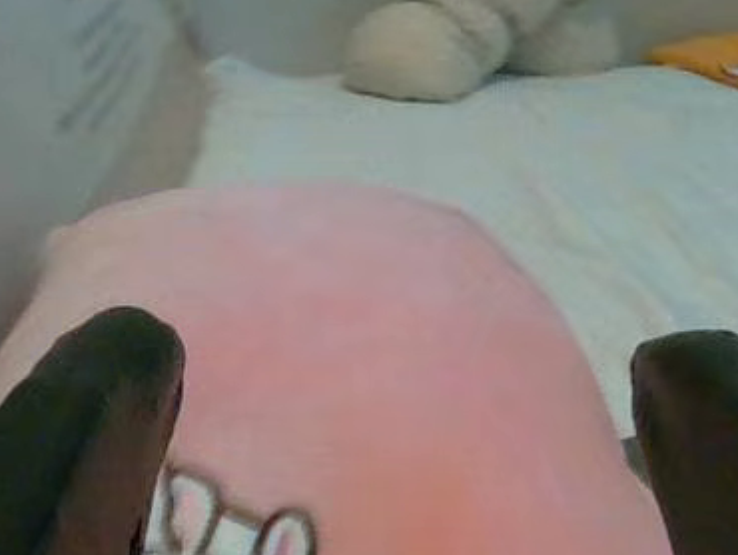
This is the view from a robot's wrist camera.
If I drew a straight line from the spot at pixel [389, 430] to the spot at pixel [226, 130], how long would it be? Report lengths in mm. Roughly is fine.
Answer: 743
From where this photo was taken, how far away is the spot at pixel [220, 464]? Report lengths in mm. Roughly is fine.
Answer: 224
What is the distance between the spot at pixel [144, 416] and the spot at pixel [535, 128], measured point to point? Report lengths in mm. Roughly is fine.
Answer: 909
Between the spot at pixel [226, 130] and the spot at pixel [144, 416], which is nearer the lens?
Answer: spot at pixel [144, 416]
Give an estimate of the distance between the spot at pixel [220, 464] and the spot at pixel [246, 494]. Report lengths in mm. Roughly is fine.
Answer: 12
